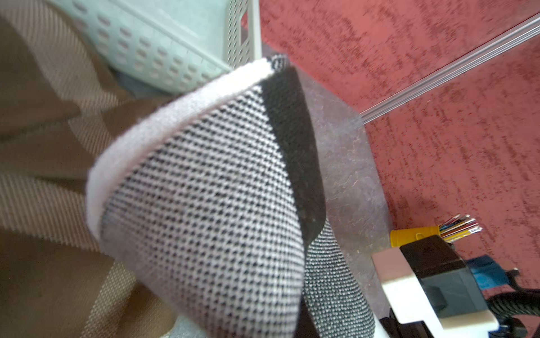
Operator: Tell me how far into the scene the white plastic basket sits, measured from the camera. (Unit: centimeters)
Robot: 18
